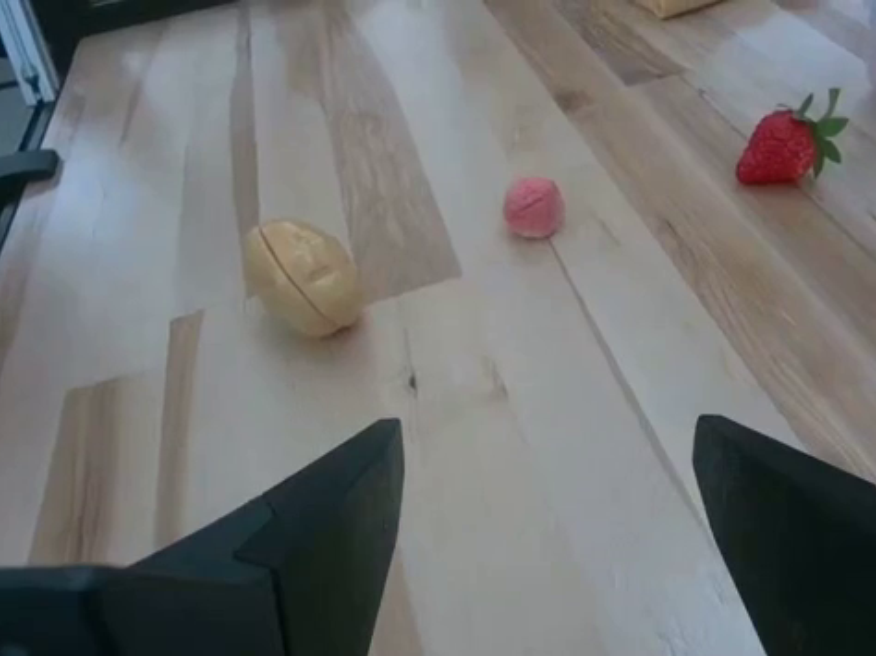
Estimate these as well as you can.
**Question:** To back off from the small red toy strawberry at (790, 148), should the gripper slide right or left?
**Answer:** Left.

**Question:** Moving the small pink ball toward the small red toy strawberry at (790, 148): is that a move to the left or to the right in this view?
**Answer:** Right.

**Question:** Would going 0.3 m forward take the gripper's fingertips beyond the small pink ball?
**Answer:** Yep.

